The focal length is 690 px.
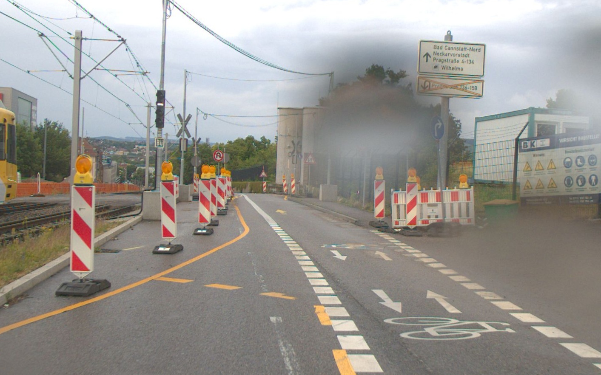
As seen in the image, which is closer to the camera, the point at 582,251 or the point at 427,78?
the point at 582,251

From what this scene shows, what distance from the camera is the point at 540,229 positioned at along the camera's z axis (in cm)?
1604

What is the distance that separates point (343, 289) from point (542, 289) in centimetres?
266

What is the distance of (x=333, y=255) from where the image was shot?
12.4m

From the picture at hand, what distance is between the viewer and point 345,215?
75.8 ft

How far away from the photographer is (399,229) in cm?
1807

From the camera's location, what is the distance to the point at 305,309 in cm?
770

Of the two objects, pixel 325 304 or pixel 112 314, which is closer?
pixel 112 314

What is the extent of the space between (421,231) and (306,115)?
56.6 meters

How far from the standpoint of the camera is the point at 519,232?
15948 millimetres

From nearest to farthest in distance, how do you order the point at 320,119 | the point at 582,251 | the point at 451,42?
the point at 582,251 < the point at 451,42 < the point at 320,119

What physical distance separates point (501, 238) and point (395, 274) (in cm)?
583

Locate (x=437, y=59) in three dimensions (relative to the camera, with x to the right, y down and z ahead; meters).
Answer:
(3.77, -3.37, 18.89)

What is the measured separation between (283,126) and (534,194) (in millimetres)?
58723

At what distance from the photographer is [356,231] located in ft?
58.5

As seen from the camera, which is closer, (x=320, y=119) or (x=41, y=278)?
(x=41, y=278)

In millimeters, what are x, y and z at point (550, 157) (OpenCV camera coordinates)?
(6410, -742, 17574)

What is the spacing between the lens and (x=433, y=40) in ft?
61.9

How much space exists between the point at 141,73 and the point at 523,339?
27.0m

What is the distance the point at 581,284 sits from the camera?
9.44m

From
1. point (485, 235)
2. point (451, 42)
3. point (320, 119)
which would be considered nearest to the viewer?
point (485, 235)

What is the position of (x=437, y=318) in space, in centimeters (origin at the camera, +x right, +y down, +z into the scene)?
(144, 132, 728)

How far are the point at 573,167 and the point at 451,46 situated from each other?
4.65 metres
